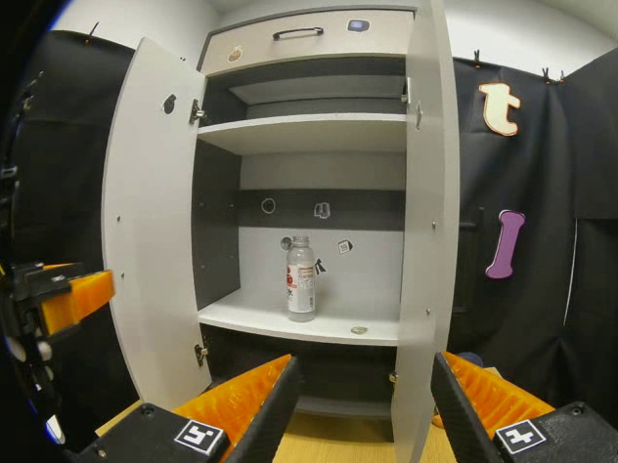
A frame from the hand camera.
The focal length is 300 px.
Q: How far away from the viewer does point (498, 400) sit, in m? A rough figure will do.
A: 0.08
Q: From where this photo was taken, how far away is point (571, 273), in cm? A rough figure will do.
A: 84
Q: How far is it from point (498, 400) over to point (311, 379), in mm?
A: 635
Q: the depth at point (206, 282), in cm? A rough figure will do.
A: 69
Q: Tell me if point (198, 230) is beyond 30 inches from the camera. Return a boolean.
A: False
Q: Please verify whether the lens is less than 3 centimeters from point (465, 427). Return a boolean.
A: False
